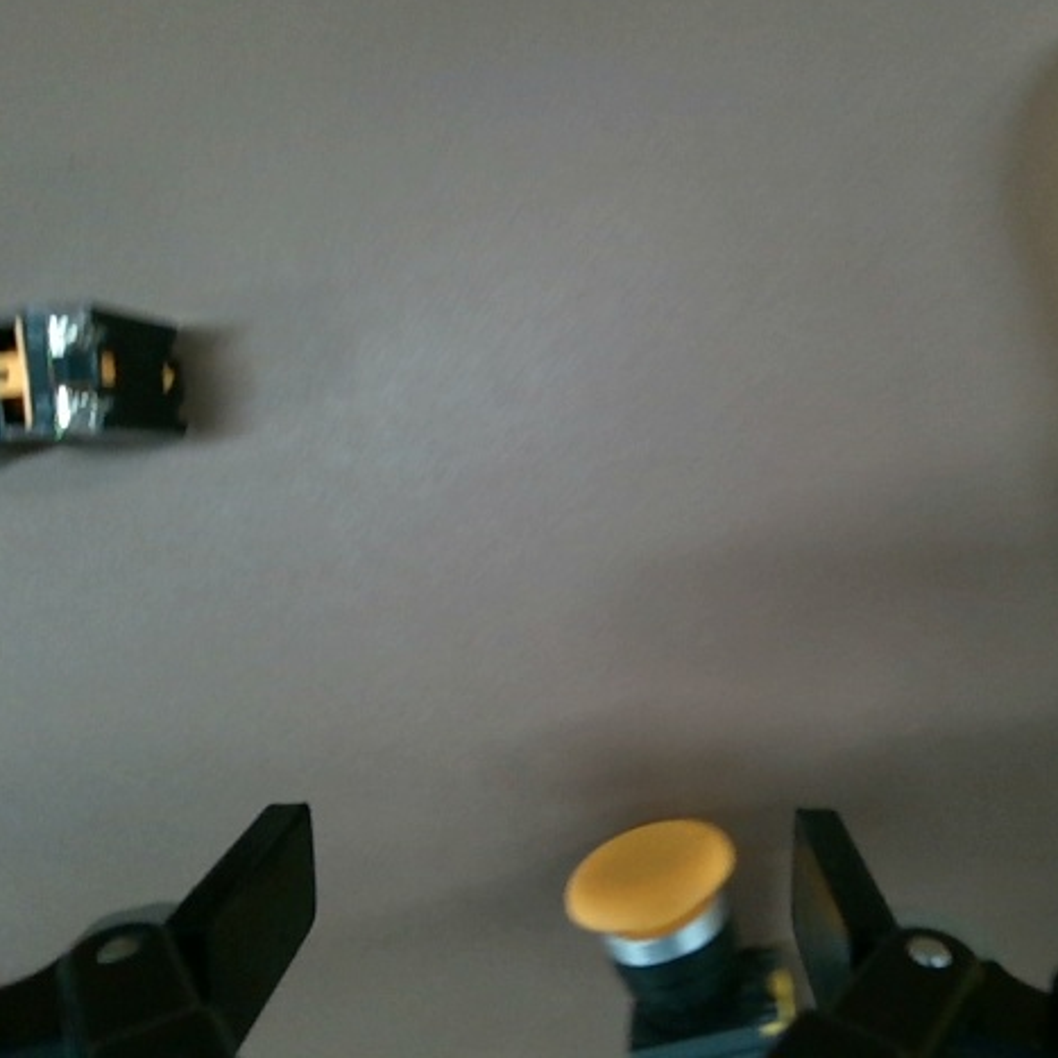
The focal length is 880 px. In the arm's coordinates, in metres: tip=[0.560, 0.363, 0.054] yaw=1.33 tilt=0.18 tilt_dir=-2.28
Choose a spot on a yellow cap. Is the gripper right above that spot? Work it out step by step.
Yellow cap: pixel (653, 877)
Where the gripper would land: (611, 748)
Offset right in the image ≈ 0.013 m
Offset up in the image ≈ -0.024 m
Image right, in the arm's axes = (cos(yaw), sin(yaw)) = (cos(1.33), sin(1.33)) = (0.238, 0.971)
Image up, in the arm's axes = (-sin(yaw), cos(yaw)) = (-0.971, 0.238)
Move = offset right × image right + offset up × image up = 0.013 × (0.238, 0.971) + (-0.024) × (-0.971, 0.238) = (0.026, 0.007) m
Target = tip + move = (0.560, 0.363) + (0.026, 0.007) = (0.586, 0.370) m
Distance to move = √(0.026² + 0.007²) = 0.027 m
Lined up (within 0.02 m)? 0.027 ≥ 0.02, so no
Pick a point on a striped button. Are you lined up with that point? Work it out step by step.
Striped button: pixel (26, 379)
Where the gripper would land: (611, 748)
Offset right in the image ≈ -0.125 m
Offset up in the image ≈ 0.091 m
Image right, in the arm's axes = (cos(yaw), sin(yaw)) = (cos(1.33), sin(1.33)) = (0.238, 0.971)
Image up, in the arm's axes = (-sin(yaw), cos(yaw)) = (-0.971, 0.238)
Move = offset right × image right + offset up × image up = -0.125 × (0.238, 0.971) + 0.091 × (-0.971, 0.238) = (-0.118, -0.100) m
Target = tip + move = (0.560, 0.363) + (-0.118, -0.100) = (0.442, 0.263) m
Distance to move = √((-0.118)² + (-0.100)²) = 0.155 m
Lined up (within 0.02 m)? 0.155 ≥ 0.02, so no
